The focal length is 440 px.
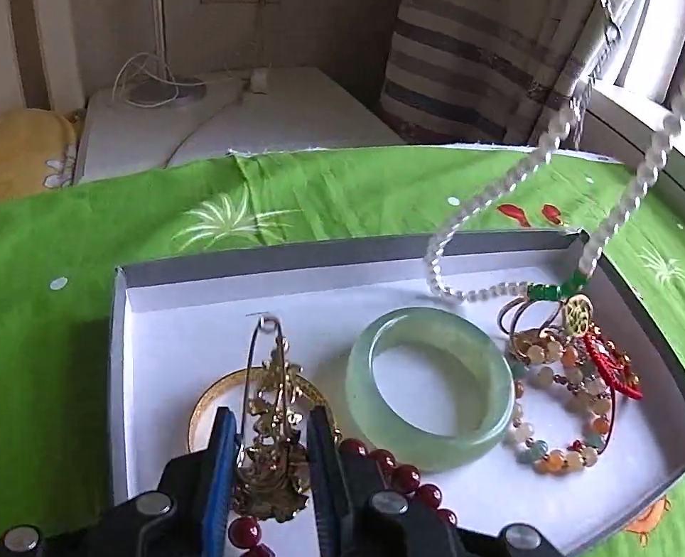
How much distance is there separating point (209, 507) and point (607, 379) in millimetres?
205

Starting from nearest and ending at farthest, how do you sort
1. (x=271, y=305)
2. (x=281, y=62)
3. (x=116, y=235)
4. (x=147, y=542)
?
(x=147, y=542)
(x=271, y=305)
(x=116, y=235)
(x=281, y=62)

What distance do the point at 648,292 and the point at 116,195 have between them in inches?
16.25

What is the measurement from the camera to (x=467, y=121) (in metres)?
0.766

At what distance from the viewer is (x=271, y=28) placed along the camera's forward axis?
0.849 m

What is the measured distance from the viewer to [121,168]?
0.543 m

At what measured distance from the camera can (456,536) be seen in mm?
68

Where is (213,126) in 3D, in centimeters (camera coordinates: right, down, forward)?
(-20.0, -24.8, 65.5)

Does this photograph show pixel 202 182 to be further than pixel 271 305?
Yes

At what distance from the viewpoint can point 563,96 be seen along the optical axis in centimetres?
53.8

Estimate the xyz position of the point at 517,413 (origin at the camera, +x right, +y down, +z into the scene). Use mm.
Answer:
(85, 61, 189)

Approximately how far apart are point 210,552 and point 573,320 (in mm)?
197

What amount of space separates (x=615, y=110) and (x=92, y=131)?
0.827 meters

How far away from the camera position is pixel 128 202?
0.853 feet

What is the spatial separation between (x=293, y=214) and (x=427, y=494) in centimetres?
18.6

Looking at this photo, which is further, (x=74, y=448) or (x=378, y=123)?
(x=378, y=123)

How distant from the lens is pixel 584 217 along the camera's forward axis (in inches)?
13.79

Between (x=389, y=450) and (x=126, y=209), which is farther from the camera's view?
(x=126, y=209)

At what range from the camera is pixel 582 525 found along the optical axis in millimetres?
157

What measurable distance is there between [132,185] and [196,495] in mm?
254

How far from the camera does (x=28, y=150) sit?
0.565 m

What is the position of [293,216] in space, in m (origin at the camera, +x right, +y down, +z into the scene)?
(-0.030, -0.039, 0.274)

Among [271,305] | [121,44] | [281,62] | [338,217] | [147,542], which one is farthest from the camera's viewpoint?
[281,62]
